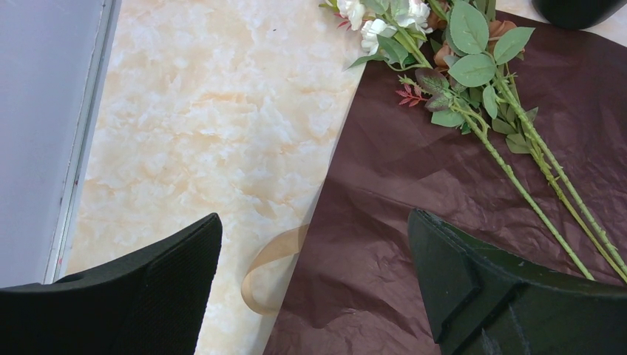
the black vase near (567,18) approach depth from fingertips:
29.1 cm
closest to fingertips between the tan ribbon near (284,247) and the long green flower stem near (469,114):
The tan ribbon
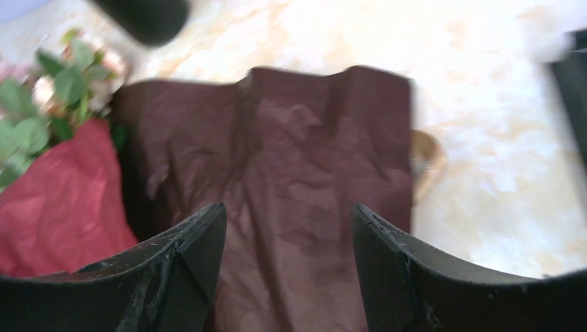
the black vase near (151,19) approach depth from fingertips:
30.6 cm
